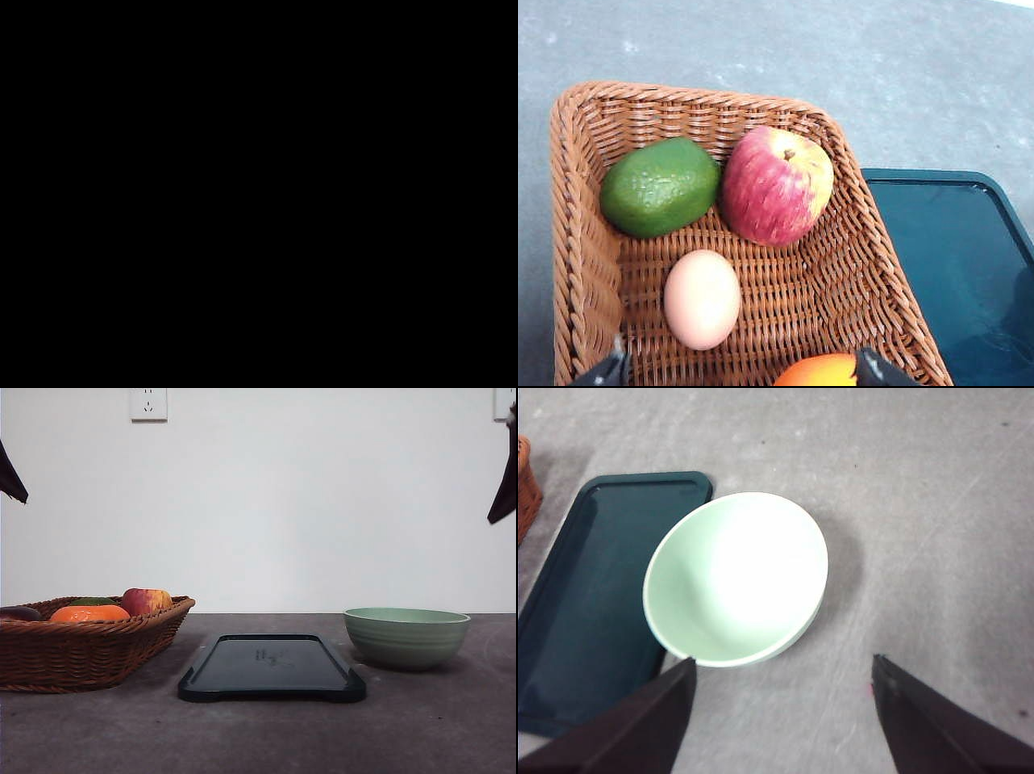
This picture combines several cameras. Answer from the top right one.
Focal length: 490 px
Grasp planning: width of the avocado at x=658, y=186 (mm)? The span of the avocado at x=658, y=186 from edge to edge is 53mm.
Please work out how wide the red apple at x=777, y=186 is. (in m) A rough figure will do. Width-wise, the red apple at x=777, y=186 comes in at 0.07m.
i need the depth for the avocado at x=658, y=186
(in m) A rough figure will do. From where the picture was taken, the avocado at x=658, y=186 is about 0.29m away.
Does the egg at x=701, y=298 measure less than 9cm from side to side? yes
